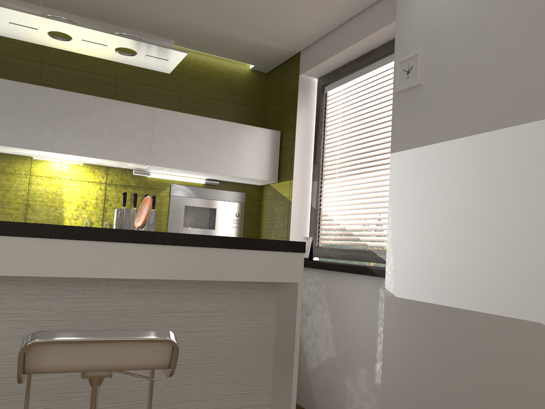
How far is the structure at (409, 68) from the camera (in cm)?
247.6
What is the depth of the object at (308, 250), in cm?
347.0
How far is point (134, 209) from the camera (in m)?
3.53
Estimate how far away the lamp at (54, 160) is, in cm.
345.2
